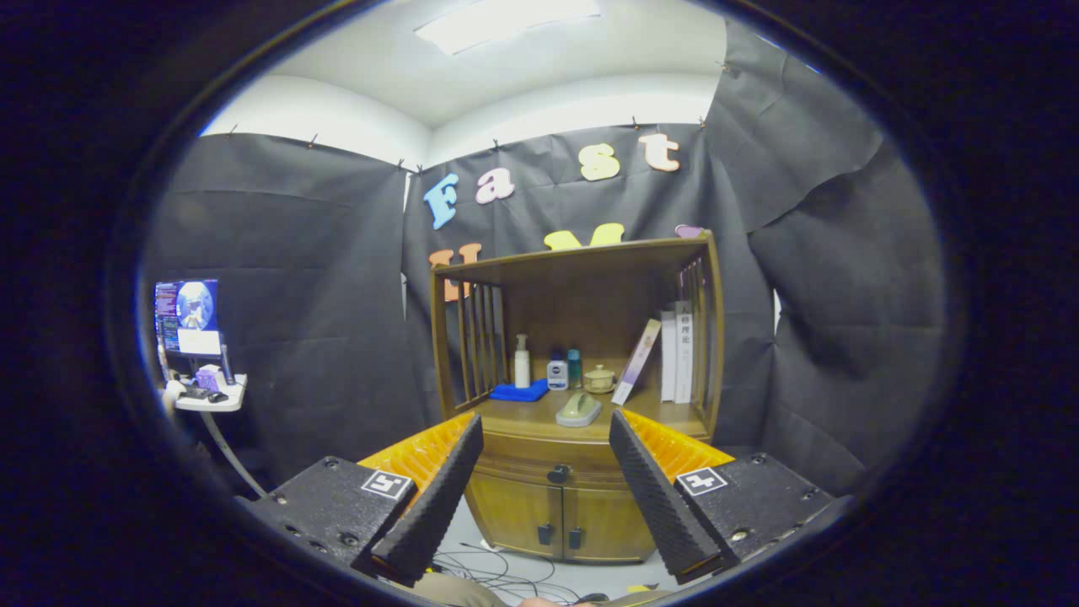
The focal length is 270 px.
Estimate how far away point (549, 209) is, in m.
1.22
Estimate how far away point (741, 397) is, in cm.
84.3
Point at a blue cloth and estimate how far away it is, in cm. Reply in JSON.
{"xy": [523, 394], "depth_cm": 69.3}
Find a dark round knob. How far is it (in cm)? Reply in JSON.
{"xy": [560, 473], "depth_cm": 41.9}
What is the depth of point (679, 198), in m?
1.01
